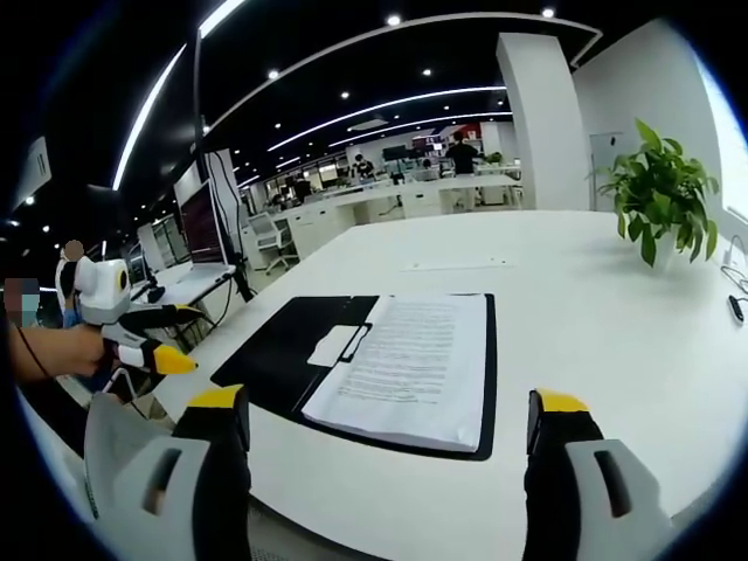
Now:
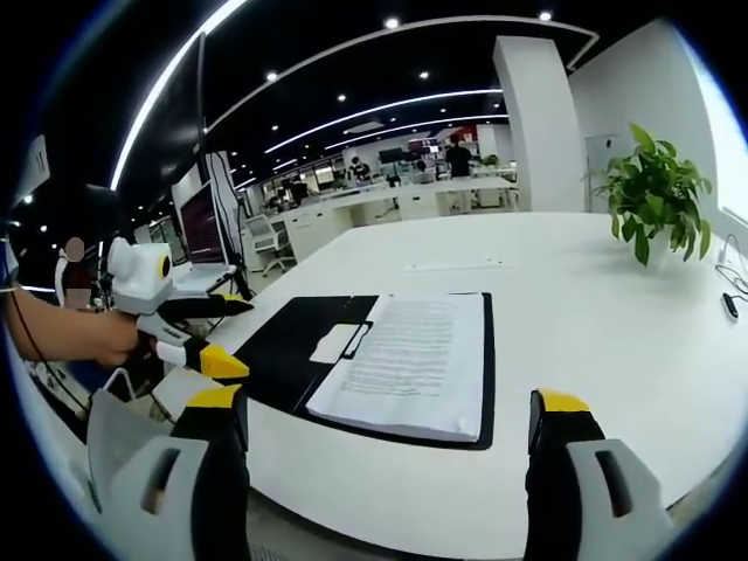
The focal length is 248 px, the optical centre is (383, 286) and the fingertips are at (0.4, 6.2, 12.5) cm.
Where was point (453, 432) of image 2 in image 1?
[452, 441]
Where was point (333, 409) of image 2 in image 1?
[329, 415]
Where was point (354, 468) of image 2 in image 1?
[349, 475]
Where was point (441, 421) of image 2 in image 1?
[439, 429]
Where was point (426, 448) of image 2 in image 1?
[423, 457]
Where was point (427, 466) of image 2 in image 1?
[423, 476]
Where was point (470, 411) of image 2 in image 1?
[469, 420]
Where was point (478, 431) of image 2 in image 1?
[477, 441]
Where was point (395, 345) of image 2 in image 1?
[394, 348]
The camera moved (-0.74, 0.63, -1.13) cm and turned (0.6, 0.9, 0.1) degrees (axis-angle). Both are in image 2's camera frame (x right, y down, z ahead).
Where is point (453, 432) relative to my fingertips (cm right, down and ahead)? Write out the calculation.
Match in image 1: (452, 441)
Lens distortion: too large to triangulate
Depth ≈ 21.3 cm
Right of the camera ≈ 7.2 cm
Down from the camera ≈ 14.8 cm
From the fingertips = (right, down, depth) - fingertips = (7.2, 14.8, 21.3) - (0.4, 6.2, 12.5) = (6.8, 8.6, 8.8) cm
Between the fingers? no
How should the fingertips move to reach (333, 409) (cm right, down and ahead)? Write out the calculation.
Match in image 1: (329, 415)
Lens distortion: too large to triangulate
Depth ≈ 27.5 cm
Right of the camera ≈ -6.1 cm
Down from the camera ≈ 15.2 cm
From the fingertips = (right, down, depth) - fingertips = (-6.1, 15.2, 27.5) - (0.4, 6.2, 12.5) = (-6.5, 9.0, 15.0) cm
Between the fingers? no
